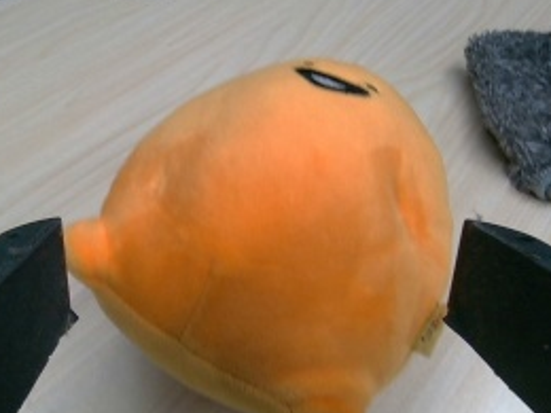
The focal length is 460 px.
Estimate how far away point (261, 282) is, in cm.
12.3
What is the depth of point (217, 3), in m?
0.407
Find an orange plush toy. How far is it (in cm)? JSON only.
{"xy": [259, 257], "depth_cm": 12.3}
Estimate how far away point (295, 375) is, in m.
0.123
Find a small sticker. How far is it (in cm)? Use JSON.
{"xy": [424, 342], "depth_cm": 14.1}
